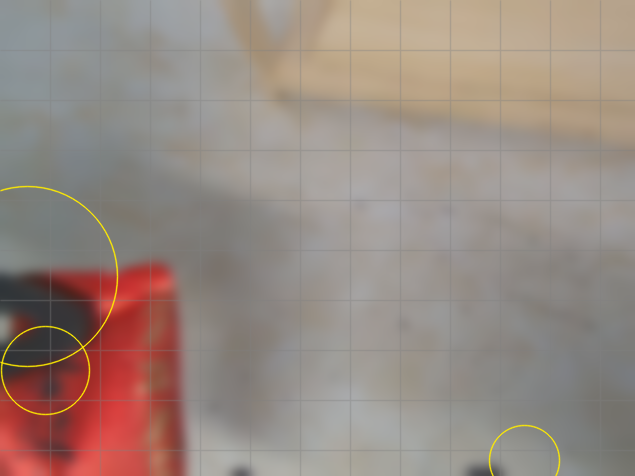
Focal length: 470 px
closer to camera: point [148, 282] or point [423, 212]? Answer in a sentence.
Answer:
From the camera's viewpoint, the closer of point [148, 282] and point [423, 212] is point [148, 282].
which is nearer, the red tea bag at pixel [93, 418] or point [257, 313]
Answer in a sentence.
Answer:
From the camera's viewpoint, the closer of the red tea bag at pixel [93, 418] and point [257, 313] is the red tea bag at pixel [93, 418].
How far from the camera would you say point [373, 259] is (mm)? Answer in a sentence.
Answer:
The depth of point [373, 259] is 259 mm.
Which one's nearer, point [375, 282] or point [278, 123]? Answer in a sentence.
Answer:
Measured from the camera, the closer of point [375, 282] and point [278, 123] is point [375, 282].
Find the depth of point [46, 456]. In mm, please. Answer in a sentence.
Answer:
Point [46, 456] lies at roughly 155 mm from the camera.
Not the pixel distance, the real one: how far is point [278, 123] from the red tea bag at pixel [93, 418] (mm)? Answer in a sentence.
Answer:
The red tea bag at pixel [93, 418] lies at a distance from point [278, 123] of about 199 mm.
